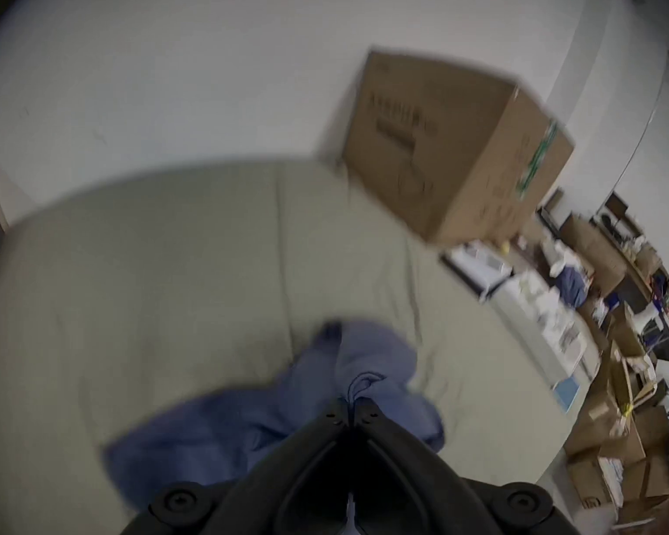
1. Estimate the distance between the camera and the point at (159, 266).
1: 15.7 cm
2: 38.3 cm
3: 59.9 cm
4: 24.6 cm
2
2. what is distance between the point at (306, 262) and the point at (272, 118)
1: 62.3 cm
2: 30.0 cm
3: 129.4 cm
1
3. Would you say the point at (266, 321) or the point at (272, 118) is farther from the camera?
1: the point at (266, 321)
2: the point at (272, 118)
2
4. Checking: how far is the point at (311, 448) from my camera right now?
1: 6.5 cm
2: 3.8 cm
1
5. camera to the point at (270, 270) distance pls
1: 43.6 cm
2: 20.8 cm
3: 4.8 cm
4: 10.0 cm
1
